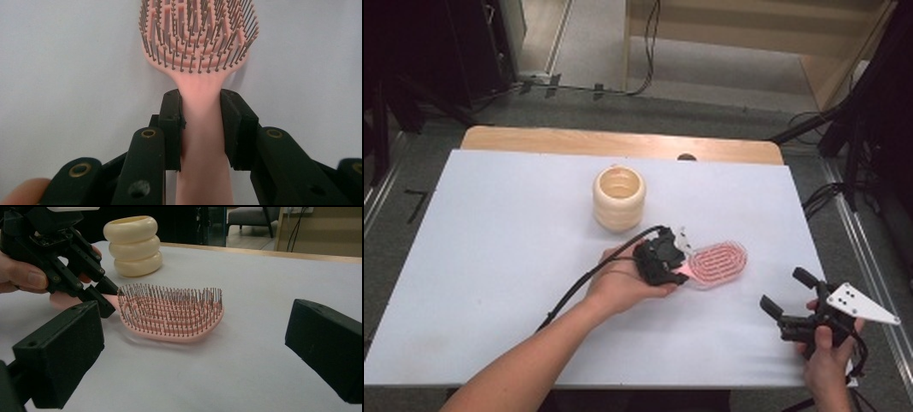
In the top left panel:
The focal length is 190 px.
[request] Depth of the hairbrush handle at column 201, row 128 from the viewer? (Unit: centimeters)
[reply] ~8.4 centimeters
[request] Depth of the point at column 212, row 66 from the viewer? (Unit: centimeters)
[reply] ~9.2 centimeters
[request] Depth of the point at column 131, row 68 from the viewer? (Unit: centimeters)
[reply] ~13.9 centimeters
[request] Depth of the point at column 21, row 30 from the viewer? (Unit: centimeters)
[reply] ~15.1 centimeters
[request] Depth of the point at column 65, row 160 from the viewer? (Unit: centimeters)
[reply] ~12.0 centimeters
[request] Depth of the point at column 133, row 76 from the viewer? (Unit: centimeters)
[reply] ~13.7 centimeters
